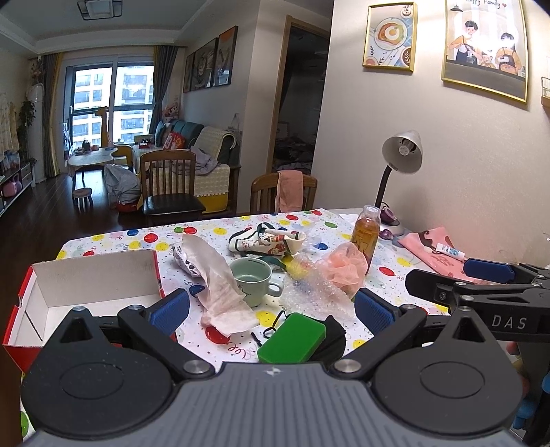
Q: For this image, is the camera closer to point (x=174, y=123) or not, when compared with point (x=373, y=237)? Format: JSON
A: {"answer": false}
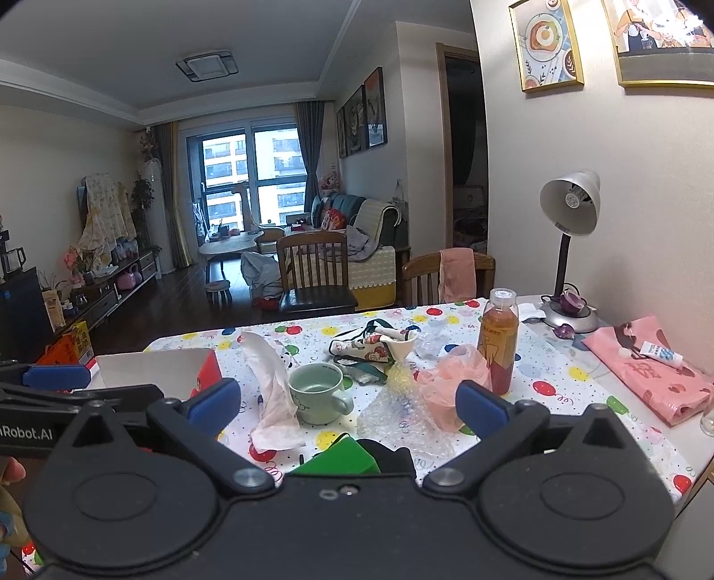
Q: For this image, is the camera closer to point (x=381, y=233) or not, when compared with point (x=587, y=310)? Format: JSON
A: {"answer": false}
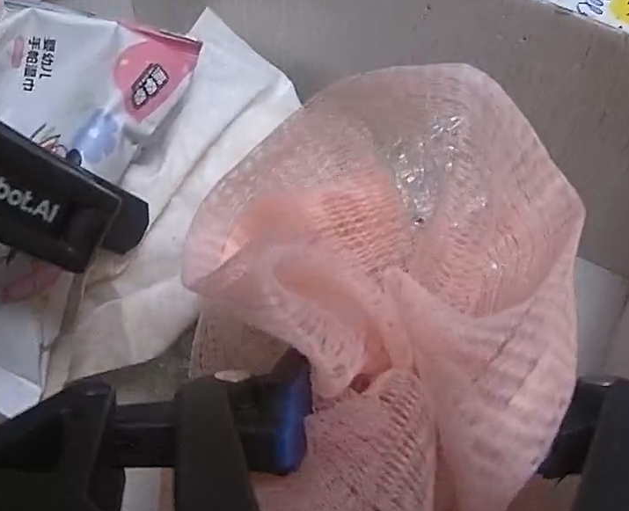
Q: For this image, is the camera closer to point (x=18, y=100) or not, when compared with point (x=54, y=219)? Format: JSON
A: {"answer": false}
